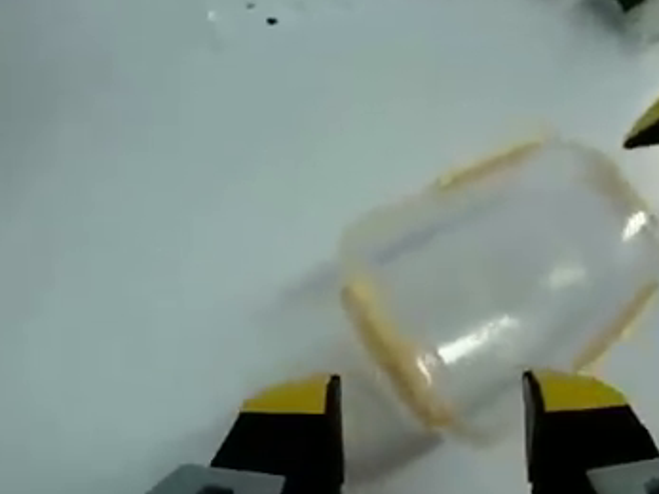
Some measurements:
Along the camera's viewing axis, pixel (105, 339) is 8 in out.
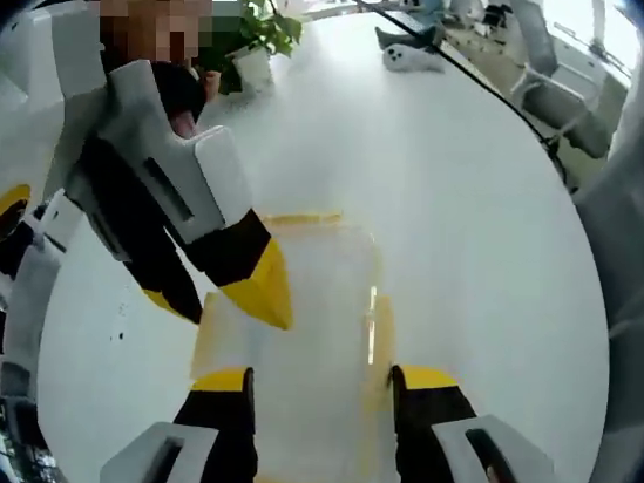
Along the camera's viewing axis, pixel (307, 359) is 7 in out.
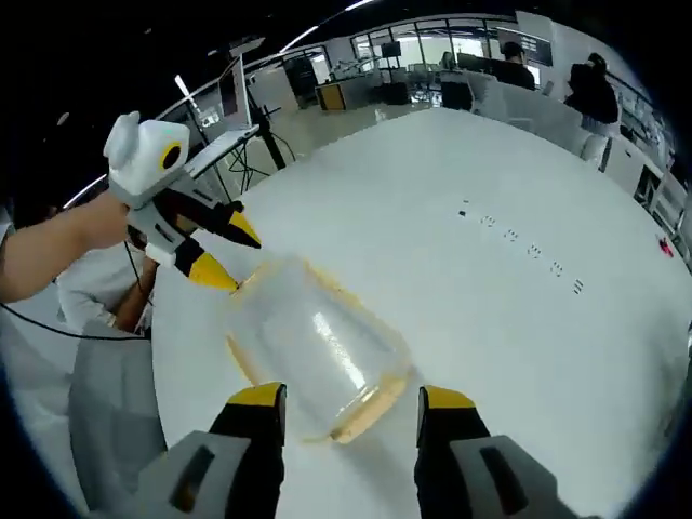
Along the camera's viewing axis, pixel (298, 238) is 15 in out.
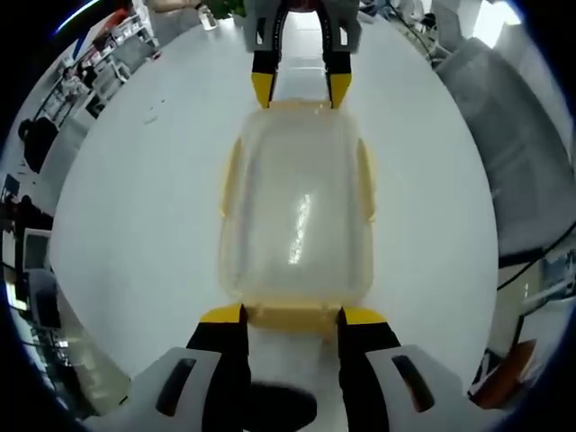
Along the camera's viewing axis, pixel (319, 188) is 6 in out.
